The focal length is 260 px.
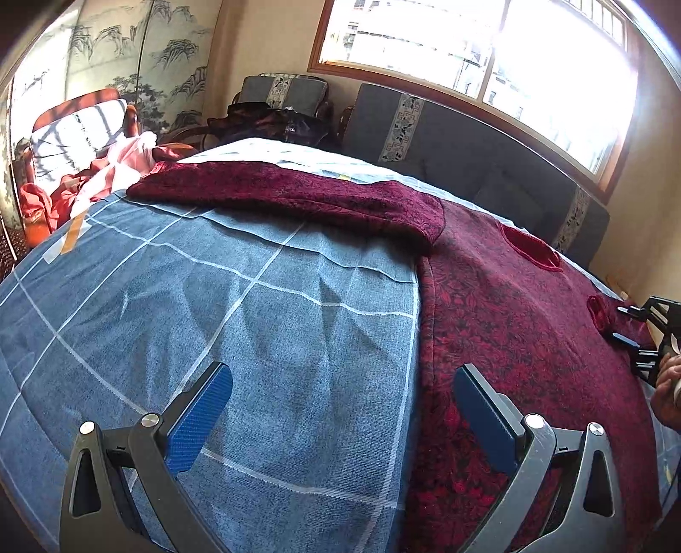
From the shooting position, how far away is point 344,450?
113 millimetres

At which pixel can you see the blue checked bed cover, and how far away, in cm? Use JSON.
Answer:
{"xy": [256, 306], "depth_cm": 17.4}

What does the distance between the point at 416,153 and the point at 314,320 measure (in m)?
1.22

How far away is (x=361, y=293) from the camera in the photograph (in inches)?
8.03

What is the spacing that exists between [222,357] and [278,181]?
0.24 meters

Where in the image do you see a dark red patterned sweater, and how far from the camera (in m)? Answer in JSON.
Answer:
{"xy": [511, 315], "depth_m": 0.198}

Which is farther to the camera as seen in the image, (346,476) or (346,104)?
(346,104)

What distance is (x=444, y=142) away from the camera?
1045 millimetres

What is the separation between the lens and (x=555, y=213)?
956 millimetres

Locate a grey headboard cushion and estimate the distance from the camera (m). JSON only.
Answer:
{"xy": [468, 145], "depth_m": 1.006}

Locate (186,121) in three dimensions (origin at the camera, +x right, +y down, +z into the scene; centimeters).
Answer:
(-103.6, -110.4, 125.6)

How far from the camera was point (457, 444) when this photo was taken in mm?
111

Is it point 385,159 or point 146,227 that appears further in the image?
point 385,159

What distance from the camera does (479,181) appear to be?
3.455 feet

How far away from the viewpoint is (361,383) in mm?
144

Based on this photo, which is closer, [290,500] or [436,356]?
[290,500]

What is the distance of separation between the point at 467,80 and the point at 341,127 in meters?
0.83

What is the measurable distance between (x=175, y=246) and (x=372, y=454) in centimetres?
22.1

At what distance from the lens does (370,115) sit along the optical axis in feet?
3.60

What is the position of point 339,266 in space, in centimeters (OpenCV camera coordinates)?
(-0.1, -1.7, 22.5)

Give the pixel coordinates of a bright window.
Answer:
(490,47)
